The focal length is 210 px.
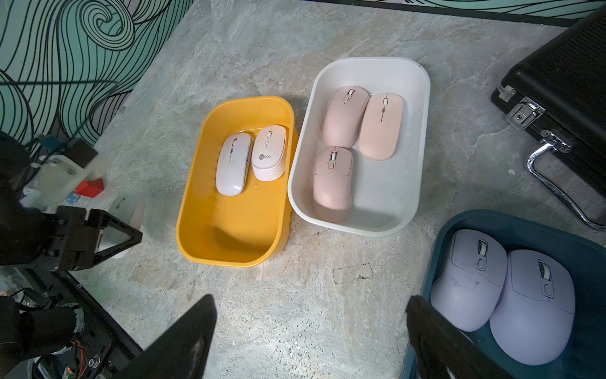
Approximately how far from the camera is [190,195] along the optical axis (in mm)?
340

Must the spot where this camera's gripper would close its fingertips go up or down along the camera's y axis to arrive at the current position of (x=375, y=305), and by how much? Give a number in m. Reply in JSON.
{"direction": "down", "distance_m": 0.094}

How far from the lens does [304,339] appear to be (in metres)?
0.29

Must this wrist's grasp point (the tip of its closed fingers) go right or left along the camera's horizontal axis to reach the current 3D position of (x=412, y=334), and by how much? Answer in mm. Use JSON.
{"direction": "right", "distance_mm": 44}

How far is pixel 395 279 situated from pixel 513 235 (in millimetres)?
138

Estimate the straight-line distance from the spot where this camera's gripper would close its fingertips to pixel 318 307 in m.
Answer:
0.23

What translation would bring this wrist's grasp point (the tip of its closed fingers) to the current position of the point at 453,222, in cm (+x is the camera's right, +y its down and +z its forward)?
(15.9, -1.5, 13.7)

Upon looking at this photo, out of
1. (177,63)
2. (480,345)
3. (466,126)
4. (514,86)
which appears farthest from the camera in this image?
(177,63)

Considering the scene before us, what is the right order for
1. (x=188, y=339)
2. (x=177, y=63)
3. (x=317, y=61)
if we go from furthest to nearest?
1. (x=177, y=63)
2. (x=317, y=61)
3. (x=188, y=339)

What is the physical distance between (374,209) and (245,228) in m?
0.21

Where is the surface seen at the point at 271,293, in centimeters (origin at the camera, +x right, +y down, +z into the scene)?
(-5.1, 14.6, 31.4)

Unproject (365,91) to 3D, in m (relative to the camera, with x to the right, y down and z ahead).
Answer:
(0.097, -0.148, 0.352)

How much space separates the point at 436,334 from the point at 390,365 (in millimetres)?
244

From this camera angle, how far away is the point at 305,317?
295 mm

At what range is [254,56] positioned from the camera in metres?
0.47

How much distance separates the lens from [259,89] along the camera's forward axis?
440 mm

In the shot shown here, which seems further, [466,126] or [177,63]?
[177,63]

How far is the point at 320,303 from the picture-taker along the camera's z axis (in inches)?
11.65

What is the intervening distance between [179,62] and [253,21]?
205 mm

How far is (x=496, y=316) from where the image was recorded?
9.22 inches

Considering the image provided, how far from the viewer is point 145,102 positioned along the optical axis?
0.51 m

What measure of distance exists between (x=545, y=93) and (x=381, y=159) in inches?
7.82

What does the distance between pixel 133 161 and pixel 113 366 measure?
0.34 m

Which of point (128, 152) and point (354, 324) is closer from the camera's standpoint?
point (354, 324)

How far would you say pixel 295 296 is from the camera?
1.003ft

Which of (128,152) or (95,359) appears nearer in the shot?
(95,359)

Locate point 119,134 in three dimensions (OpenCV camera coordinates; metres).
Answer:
(-0.433, -0.116, 0.492)
